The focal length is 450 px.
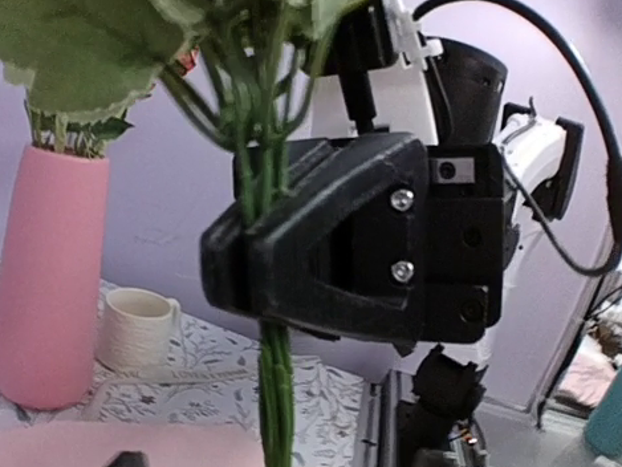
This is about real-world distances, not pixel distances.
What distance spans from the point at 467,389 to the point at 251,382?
0.29 metres

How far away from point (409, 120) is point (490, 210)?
4.5 centimetres

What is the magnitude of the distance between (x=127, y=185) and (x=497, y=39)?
2.328 ft

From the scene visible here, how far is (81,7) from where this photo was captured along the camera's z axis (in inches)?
2.72

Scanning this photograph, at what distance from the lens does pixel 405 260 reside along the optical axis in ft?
0.42

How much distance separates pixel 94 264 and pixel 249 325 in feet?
1.37

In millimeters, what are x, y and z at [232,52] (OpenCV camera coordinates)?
(-14, -34, 80)

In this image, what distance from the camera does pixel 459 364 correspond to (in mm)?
500

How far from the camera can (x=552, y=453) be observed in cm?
60.9

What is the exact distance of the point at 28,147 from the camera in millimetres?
353

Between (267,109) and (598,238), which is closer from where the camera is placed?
(267,109)

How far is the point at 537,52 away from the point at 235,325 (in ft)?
2.32

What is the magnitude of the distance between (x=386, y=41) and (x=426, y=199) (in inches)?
2.23

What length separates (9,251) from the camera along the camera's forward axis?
0.36m

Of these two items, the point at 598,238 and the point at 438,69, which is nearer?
the point at 438,69

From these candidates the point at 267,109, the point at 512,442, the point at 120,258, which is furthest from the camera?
the point at 120,258

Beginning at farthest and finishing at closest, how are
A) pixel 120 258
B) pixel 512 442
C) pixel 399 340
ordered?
1. pixel 120 258
2. pixel 512 442
3. pixel 399 340

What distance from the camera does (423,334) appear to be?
0.463 feet

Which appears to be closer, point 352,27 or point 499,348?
point 352,27

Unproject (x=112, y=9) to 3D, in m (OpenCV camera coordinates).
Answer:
(-0.036, -0.042, 0.071)

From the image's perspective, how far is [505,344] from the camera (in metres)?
0.73

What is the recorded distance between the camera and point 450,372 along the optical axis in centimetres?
50.2

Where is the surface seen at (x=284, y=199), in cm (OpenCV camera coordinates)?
(-0.5, -0.7, 9.4)
